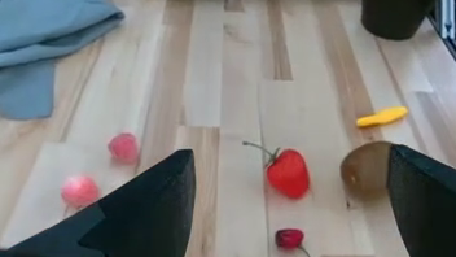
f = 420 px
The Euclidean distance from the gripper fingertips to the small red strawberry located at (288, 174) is 27.8 centimeters.
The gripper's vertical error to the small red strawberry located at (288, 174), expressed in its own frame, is 14.4 centimeters down.
